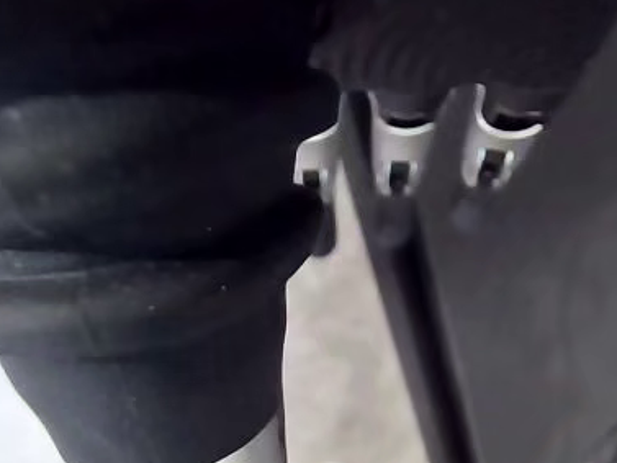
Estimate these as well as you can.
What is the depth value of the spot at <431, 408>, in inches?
13.6
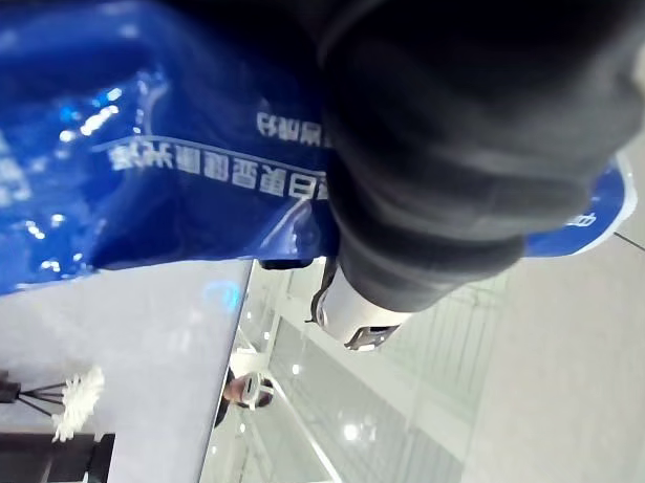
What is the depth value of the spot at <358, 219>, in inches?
2.8
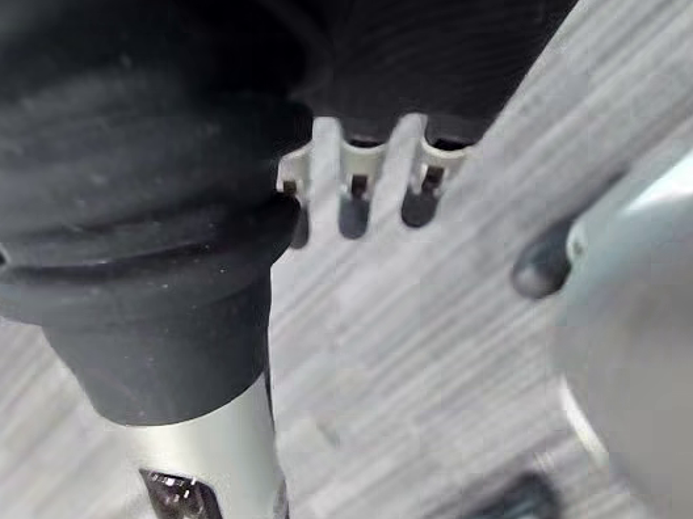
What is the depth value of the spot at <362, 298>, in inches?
21.4
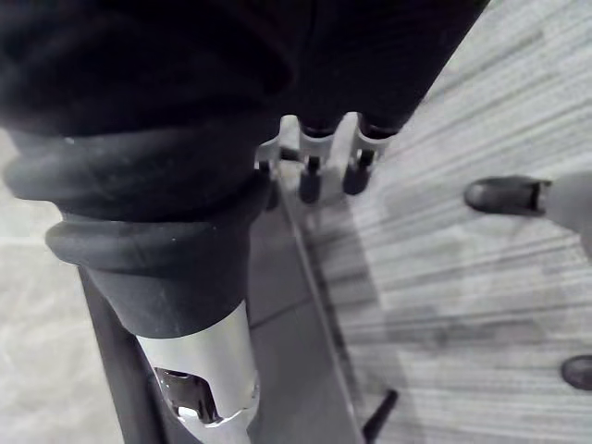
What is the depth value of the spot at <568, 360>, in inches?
19.0
